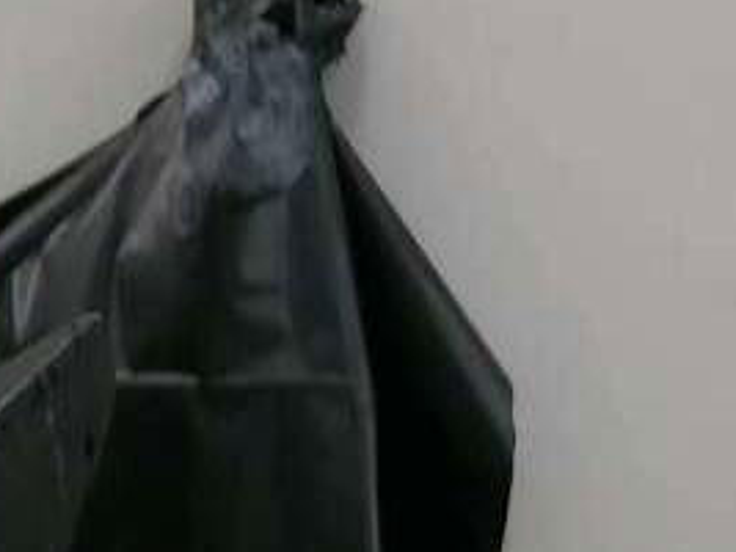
| estimated depth of the surface at (x=370, y=277) (cm) | 42.5 |
| estimated depth of the surface at (x=712, y=139) (cm) | 42.5 |
| estimated depth of the surface at (x=671, y=390) (cm) | 43.6 |
| estimated depth of the surface at (x=356, y=158) (cm) | 43.3 |
